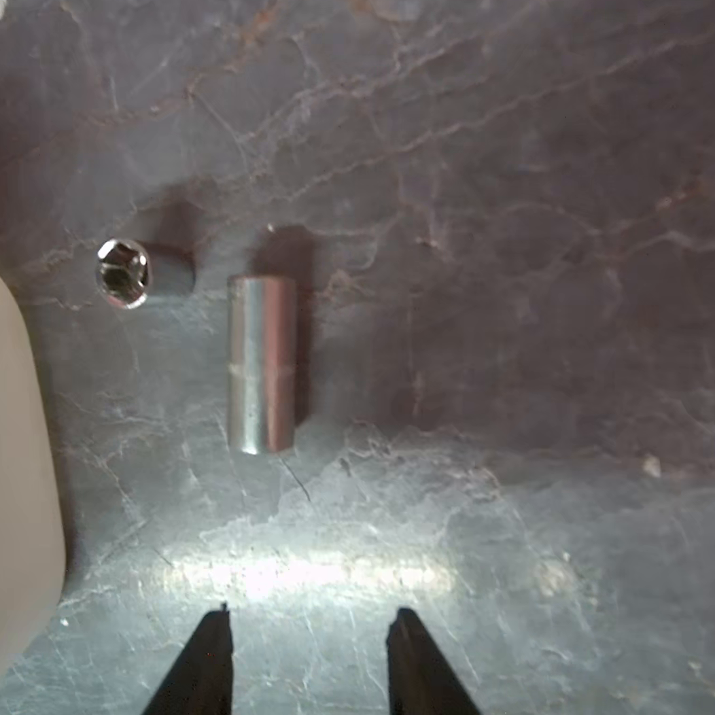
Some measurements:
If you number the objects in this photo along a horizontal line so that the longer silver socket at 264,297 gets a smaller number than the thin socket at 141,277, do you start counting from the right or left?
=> Right.
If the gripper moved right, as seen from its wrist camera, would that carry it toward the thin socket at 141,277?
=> No.
